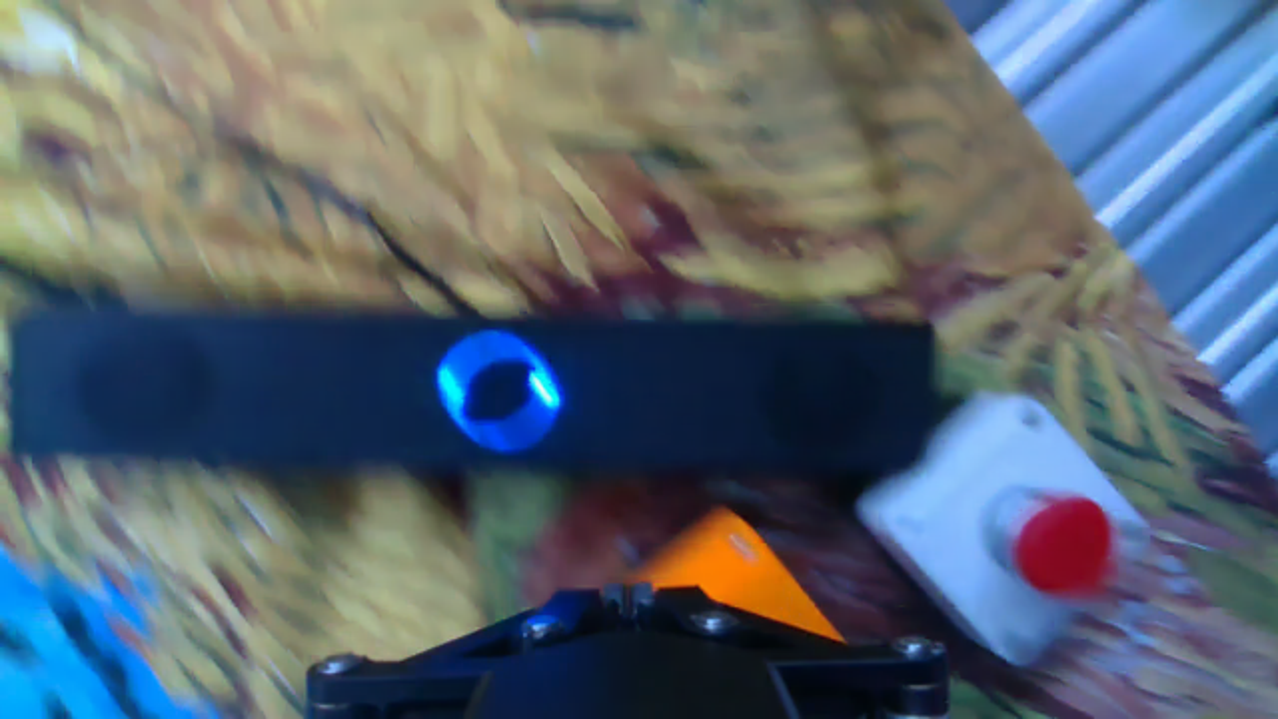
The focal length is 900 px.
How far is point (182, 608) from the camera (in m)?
0.358
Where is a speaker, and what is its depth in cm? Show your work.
Pixel: (260, 390)
Edges: (473, 465), (475, 320)
Size in pixels = √((475 − 473)² + (465 − 320)²) = 145 px
True size ≈ 5.1 cm
Depth = focal length × true size / size in pixels = 900 × 5.1 / 145 = 31.7 cm
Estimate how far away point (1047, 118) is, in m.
0.391
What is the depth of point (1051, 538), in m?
0.308
